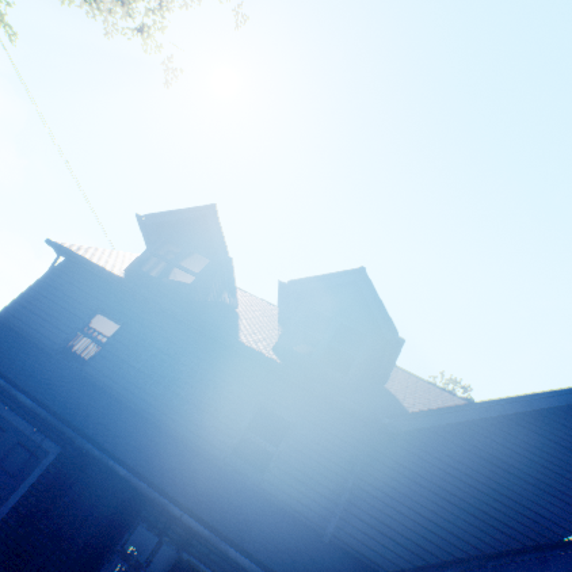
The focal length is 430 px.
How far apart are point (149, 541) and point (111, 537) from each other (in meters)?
5.78

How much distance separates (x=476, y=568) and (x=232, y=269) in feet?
28.5

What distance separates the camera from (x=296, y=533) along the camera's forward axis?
816 cm

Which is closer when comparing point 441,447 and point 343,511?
point 343,511

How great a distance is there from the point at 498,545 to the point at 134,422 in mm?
7460

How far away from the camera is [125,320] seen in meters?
11.2

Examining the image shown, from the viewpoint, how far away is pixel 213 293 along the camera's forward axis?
13.5 m

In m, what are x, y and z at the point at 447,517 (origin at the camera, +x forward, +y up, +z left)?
(8.71, -4.44, -3.11)

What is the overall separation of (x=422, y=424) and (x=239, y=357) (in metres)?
4.37

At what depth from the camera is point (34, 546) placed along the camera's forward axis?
8282 millimetres

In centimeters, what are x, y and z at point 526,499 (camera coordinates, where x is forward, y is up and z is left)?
(892, -419, -473)

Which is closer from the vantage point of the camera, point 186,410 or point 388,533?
point 388,533

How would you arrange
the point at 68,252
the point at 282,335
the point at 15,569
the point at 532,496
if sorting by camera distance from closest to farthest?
the point at 15,569 → the point at 532,496 → the point at 282,335 → the point at 68,252

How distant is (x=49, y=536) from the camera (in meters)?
8.37

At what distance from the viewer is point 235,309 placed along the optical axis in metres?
13.8

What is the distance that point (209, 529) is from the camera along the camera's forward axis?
745 centimetres

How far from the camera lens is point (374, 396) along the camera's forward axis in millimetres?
10935

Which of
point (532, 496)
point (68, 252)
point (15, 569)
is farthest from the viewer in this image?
point (68, 252)

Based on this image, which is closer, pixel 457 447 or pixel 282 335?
pixel 457 447

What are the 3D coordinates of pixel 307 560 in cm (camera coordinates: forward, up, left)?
(761, -461, -34)

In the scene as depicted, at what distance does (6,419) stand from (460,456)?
9888 mm

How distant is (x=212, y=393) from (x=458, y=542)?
568cm

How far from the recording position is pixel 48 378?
9487 mm
